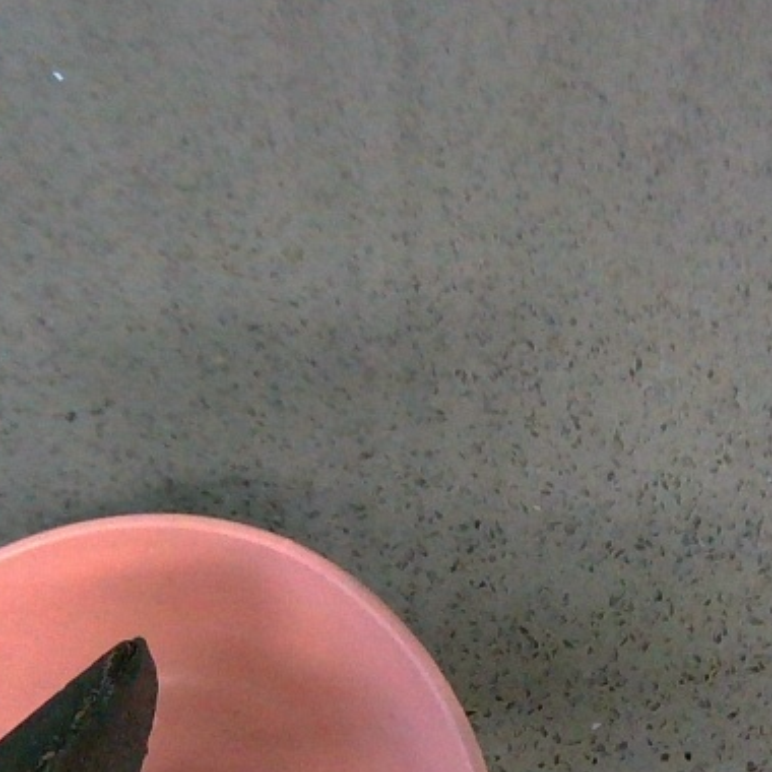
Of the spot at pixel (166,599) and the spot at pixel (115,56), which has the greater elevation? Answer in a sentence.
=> Of the spot at pixel (166,599) and the spot at pixel (115,56), the spot at pixel (166,599) is higher.
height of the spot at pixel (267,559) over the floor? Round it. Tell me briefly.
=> The spot at pixel (267,559) is 2 in above the floor.
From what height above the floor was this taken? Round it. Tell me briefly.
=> The lens's height over the floor is 8 in.
